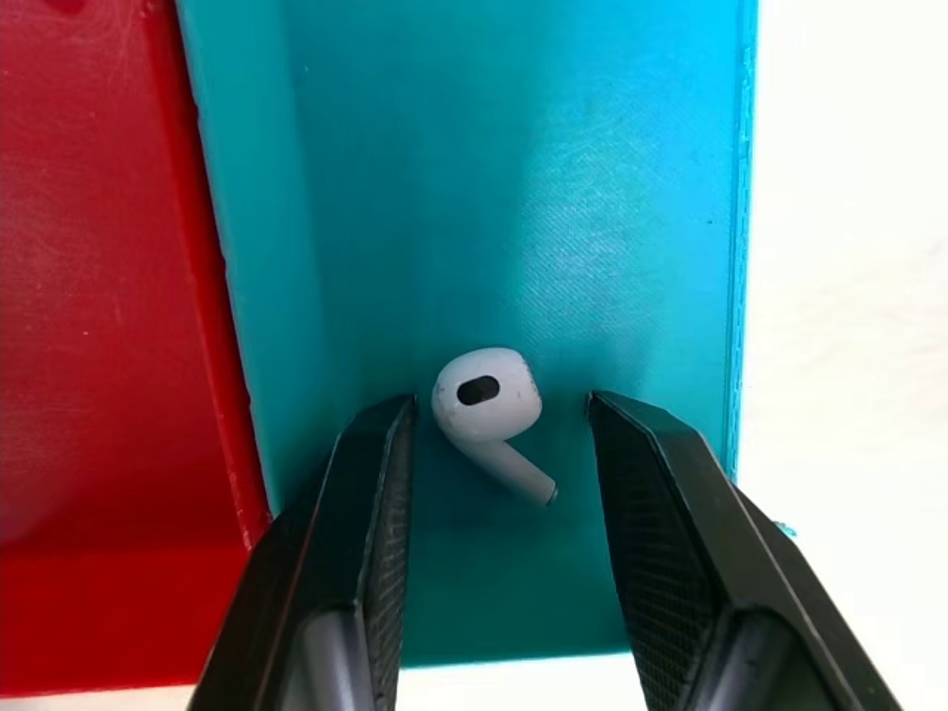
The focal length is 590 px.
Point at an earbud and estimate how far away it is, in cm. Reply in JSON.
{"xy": [486, 405], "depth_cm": 9.1}
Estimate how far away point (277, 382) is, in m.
0.074
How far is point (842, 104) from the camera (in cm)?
9.2
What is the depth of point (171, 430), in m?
0.099
